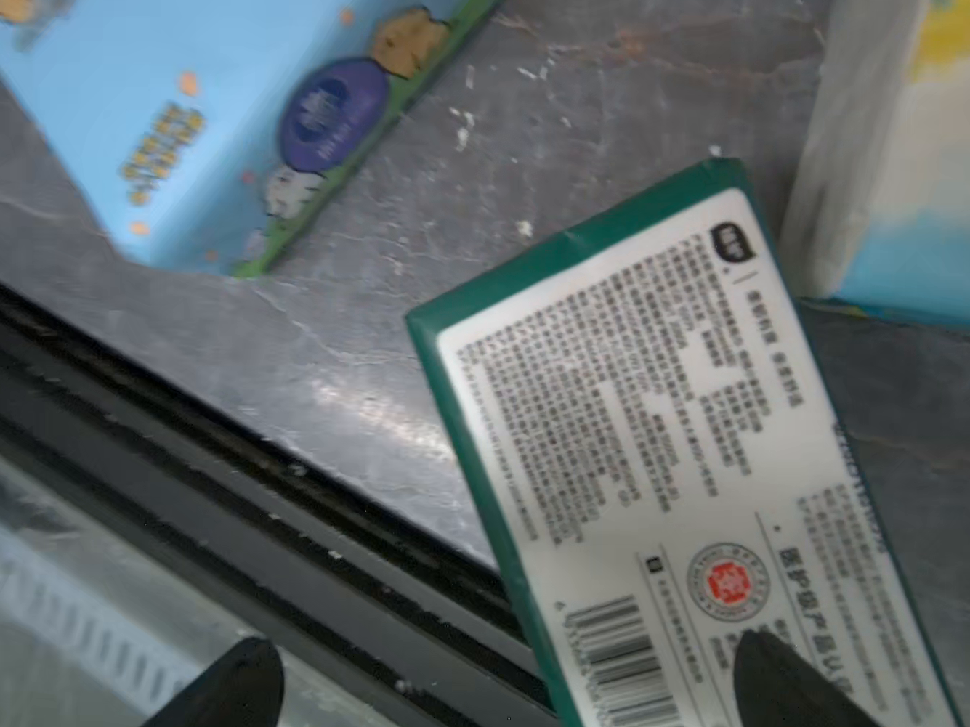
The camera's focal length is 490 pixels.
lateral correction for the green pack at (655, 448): right
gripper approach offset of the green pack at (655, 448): 3.4 centimeters
